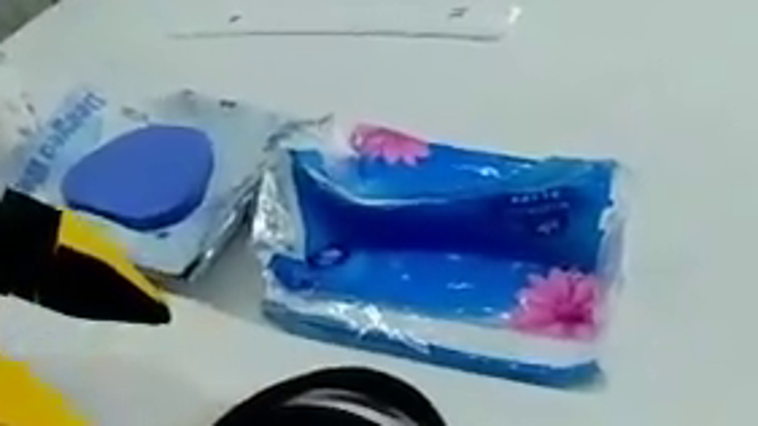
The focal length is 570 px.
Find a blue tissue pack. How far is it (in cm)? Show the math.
Position in the image: (468, 260)
Opposite edges: (257, 225), (617, 277)
Size in pixels = sqrt((617 - 257)**2 + (277 - 225)**2) = 364 px
True size ~ 13.5 cm
Depth = focal length * true size / size in pixels = 570 * 13.5 / 364 = 21.1 cm
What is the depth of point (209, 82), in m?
0.371
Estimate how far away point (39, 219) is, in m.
0.151
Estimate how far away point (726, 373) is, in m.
0.168
